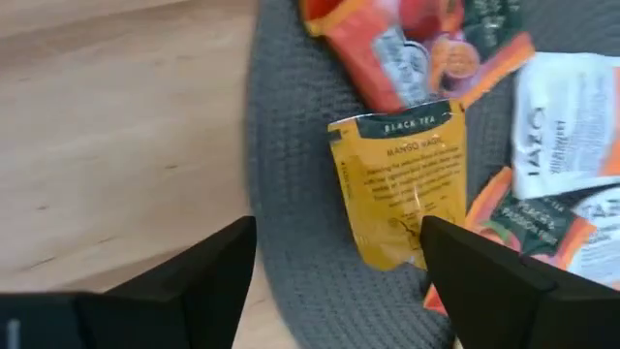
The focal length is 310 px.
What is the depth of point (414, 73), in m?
0.12
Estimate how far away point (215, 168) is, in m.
0.11
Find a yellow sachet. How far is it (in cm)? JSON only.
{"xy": [399, 151], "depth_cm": 10.7}
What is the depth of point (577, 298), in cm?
5.1
